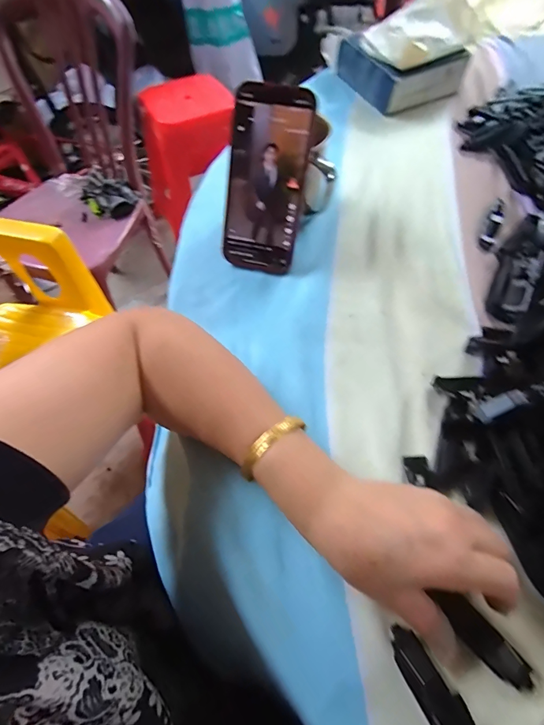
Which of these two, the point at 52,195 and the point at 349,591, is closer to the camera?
the point at 349,591

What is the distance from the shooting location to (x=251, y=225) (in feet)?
1.294

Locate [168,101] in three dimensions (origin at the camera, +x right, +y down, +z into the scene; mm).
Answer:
(-371, -939, 1387)

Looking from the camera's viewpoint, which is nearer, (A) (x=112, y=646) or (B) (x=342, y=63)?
(A) (x=112, y=646)

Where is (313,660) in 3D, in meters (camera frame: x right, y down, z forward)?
(0.026, 0.185, 0.239)

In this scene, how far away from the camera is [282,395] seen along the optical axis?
0.327m

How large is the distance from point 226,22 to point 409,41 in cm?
167.0

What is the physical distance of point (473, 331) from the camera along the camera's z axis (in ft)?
1.190

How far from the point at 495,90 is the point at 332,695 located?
801mm

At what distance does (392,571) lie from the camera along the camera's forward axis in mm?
212

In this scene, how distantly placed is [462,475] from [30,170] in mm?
1959

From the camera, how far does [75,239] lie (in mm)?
1132

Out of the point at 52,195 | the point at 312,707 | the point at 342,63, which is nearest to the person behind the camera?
the point at 312,707

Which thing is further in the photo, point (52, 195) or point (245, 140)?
point (52, 195)

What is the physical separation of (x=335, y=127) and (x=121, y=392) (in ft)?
1.663

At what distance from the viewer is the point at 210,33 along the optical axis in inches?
70.78

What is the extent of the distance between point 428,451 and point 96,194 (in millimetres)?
1155

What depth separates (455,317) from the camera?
37.0 centimetres

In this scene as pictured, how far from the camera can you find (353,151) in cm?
53.2

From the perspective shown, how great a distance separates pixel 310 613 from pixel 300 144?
37.9 centimetres

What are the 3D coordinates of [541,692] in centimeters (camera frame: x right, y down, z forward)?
(15.7, 19.2, 22.4)

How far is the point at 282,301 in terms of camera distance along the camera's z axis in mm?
380

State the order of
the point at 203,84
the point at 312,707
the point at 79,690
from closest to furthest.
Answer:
the point at 79,690 → the point at 312,707 → the point at 203,84
